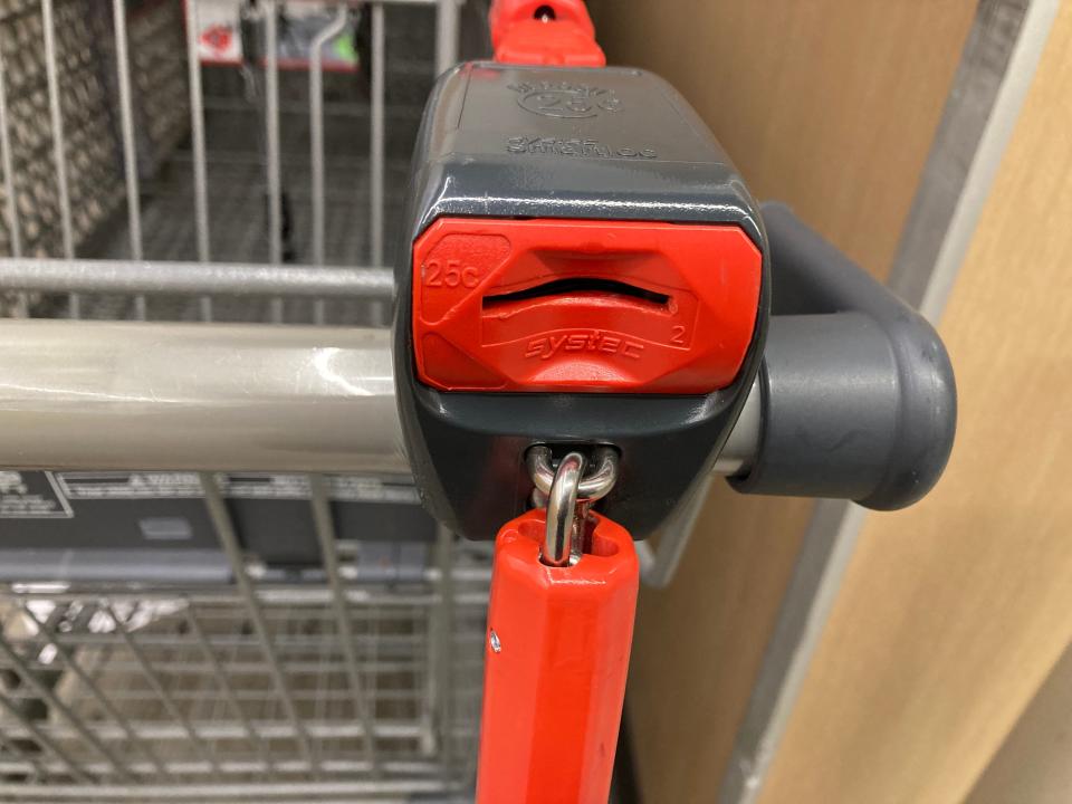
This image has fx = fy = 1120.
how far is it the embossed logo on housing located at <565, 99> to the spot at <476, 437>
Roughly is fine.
roughly 0.06 metres
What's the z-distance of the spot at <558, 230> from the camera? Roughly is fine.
roughly 0.15 metres
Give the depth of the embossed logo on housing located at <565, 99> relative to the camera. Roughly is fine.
roughly 0.18 metres
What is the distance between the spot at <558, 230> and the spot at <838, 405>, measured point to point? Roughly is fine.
roughly 0.06 metres
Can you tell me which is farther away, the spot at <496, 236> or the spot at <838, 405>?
the spot at <838, 405>
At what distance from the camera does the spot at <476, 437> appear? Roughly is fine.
roughly 0.16 metres
